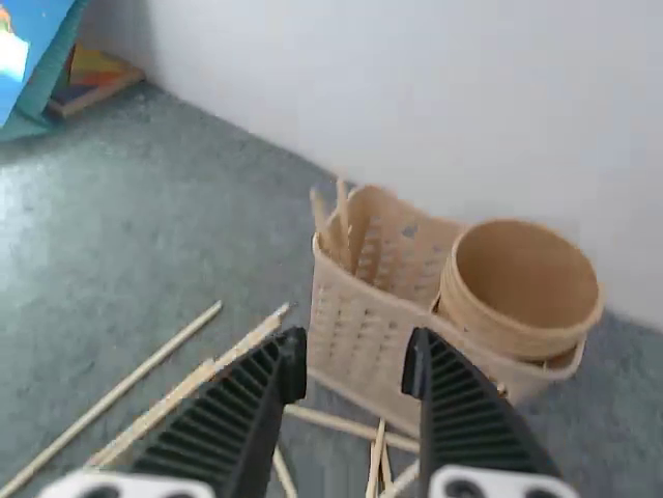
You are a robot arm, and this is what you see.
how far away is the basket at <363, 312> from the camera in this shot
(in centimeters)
27

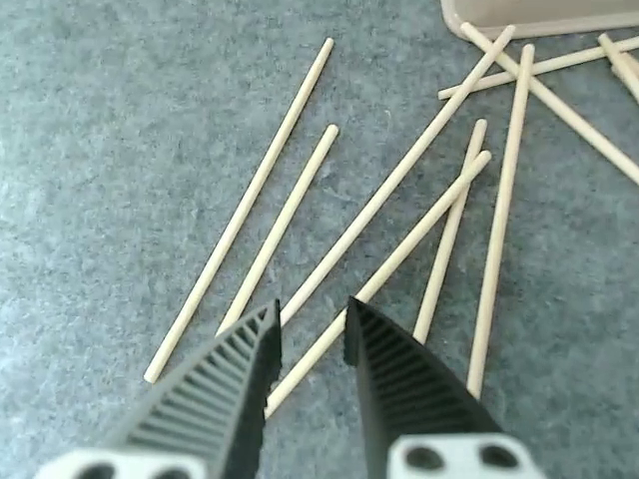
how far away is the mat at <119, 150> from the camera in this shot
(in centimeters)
24

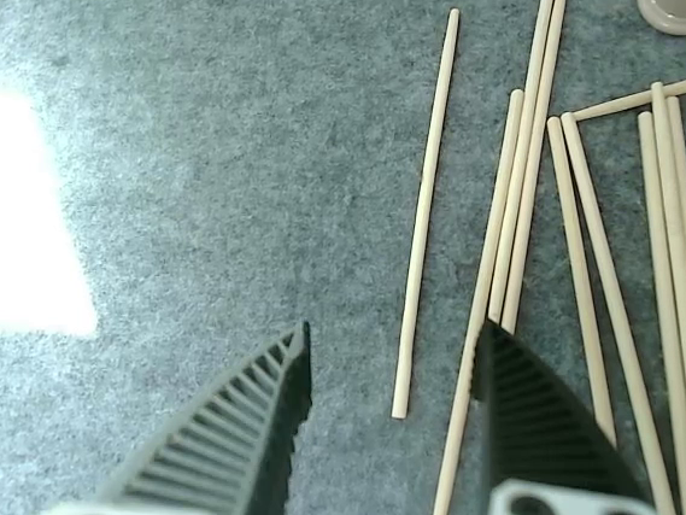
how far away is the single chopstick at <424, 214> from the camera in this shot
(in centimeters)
24

